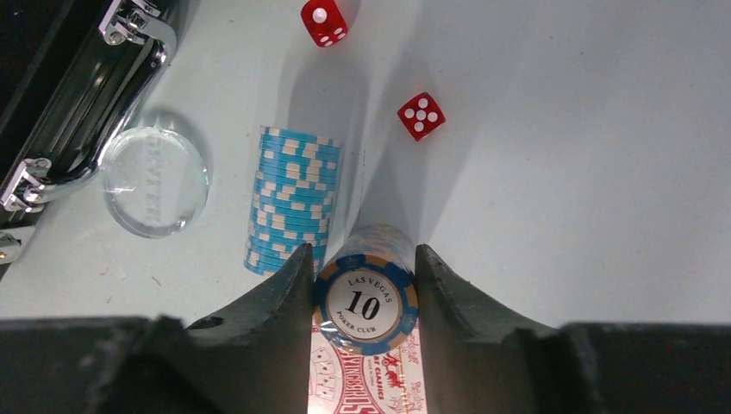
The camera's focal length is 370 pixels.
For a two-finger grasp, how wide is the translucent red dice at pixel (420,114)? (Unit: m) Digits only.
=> 0.018
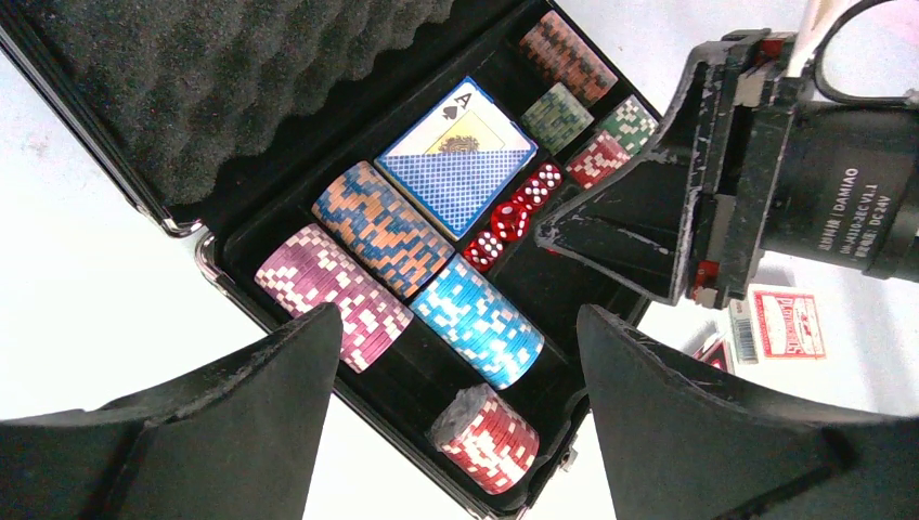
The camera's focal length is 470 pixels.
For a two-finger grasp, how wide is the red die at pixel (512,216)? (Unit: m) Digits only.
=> 0.023
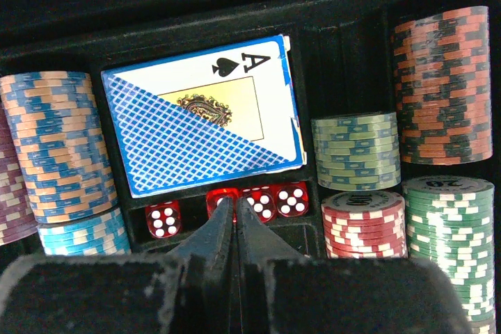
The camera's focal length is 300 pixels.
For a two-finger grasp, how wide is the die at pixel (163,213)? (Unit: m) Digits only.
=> 0.018
